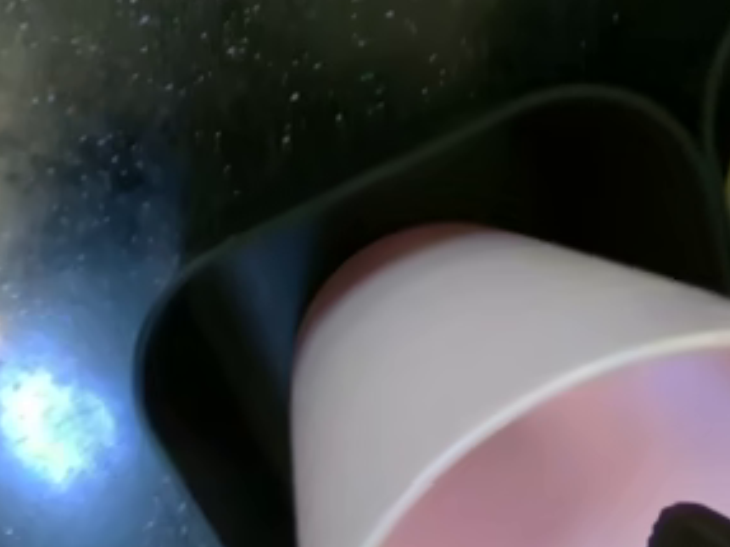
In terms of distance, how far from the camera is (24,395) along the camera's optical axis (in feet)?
0.520

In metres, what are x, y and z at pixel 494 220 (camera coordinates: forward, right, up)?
(0.178, 0.026, 0.011)

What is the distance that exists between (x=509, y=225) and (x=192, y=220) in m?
0.066

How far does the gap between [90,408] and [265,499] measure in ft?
0.145

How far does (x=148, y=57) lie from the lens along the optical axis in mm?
149

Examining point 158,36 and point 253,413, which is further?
point 253,413

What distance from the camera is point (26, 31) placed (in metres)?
0.141

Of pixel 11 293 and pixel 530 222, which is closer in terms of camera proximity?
pixel 11 293

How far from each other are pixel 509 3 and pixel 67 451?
0.413 feet

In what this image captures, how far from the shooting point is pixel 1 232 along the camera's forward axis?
149 mm

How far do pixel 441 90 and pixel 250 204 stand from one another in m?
0.044

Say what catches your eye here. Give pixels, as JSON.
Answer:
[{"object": "pink cup", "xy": [609, 497]}]

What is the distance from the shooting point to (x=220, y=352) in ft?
0.552

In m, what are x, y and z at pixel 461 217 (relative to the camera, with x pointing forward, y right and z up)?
(0.176, 0.019, 0.011)

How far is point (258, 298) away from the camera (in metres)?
0.168

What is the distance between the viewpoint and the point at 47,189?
149 millimetres

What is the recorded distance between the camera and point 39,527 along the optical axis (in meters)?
0.166
